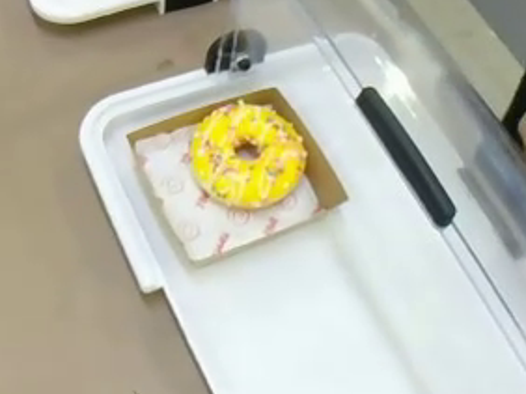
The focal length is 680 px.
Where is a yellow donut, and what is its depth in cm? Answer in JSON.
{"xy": [249, 152], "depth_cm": 56.0}
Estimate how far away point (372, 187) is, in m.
0.588
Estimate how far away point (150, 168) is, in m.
0.542
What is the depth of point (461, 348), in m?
0.536
